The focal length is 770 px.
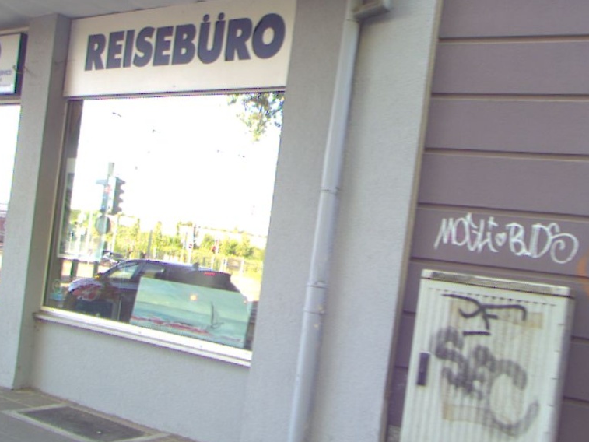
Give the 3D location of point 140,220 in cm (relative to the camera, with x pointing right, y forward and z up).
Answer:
(-185, 922, -1)

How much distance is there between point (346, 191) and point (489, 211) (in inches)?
34.6

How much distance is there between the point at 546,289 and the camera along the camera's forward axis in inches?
150

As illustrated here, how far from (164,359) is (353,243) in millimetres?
1914

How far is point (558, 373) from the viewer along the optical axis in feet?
12.3

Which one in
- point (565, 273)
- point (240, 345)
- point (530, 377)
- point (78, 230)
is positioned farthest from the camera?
point (78, 230)

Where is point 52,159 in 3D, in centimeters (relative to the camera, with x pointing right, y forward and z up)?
(-210, 673, 51)

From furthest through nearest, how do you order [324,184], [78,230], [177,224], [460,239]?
[177,224] > [78,230] > [324,184] > [460,239]

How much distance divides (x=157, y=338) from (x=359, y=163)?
215 cm

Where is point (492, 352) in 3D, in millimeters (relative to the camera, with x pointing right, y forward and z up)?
(1017, 3916, -653)

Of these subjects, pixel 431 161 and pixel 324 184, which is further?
pixel 324 184

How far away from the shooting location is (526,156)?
431 cm

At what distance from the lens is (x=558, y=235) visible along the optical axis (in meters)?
4.15

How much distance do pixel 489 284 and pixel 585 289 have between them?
550 millimetres

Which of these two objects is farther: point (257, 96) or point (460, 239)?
point (257, 96)

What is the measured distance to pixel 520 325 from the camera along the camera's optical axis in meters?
3.88

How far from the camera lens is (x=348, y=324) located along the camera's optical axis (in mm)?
4624

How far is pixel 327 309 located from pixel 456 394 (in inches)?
40.8

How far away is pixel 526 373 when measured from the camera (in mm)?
3829

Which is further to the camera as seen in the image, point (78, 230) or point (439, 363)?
point (78, 230)

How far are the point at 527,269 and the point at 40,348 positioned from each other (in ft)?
14.2

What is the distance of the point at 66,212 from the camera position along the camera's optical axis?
22.1 feet

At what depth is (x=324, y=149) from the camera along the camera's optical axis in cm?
489
